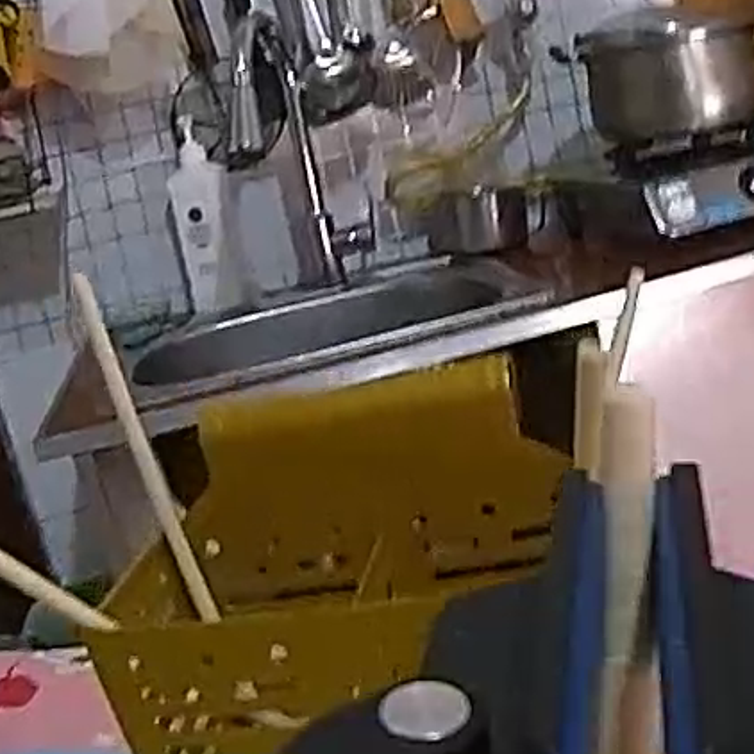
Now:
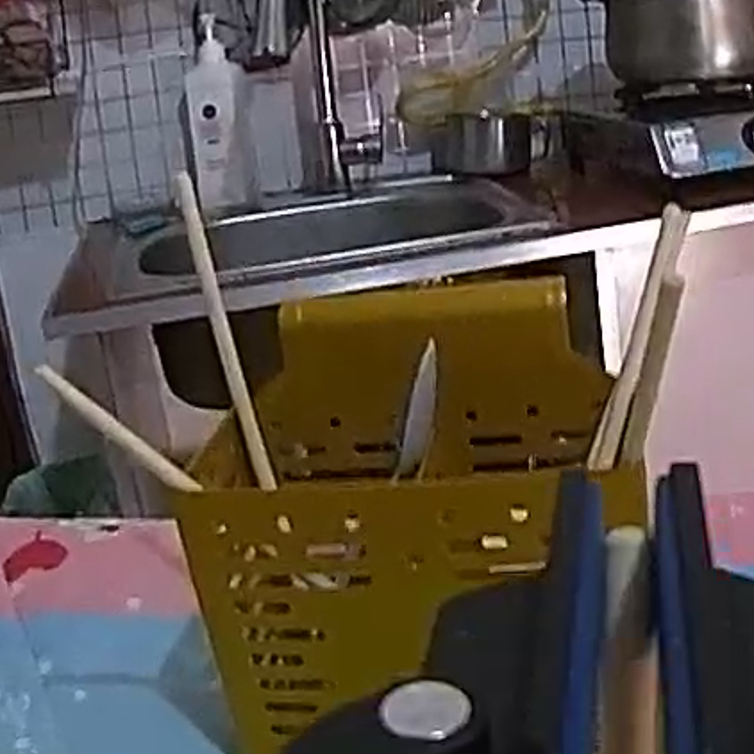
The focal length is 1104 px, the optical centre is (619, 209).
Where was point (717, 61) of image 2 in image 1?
[707, 112]
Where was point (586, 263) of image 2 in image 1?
[588, 334]
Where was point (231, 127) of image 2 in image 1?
[219, 229]
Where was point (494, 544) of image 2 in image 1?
hidden
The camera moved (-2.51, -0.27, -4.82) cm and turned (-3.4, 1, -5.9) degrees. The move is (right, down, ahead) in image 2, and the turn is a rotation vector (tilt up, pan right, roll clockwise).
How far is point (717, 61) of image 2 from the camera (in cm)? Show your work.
Same point in image 1: (707, 112)
Lens distortion: small
Without the rotation = (707, 112) rotated by (3.4, -1, 5.9) degrees = (701, 54)
Parallax in x = 701 - 717 = -16 px
Pixels from centre = 701 - 619 = 82 px
Depth = (focal length · move right - pixels from centre · move ahead) / parallax = (1104 · (-2.51) - 82 · (-4.82)) / (-16) = (-2771.04 - (-395.24)) / (-16) = -2375.8 / (-16) = 148.5 cm
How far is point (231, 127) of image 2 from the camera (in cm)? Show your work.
Same point in image 1: (219, 229)
Lens distortion: too large to triangulate
Depth ≈ 155.6 cm
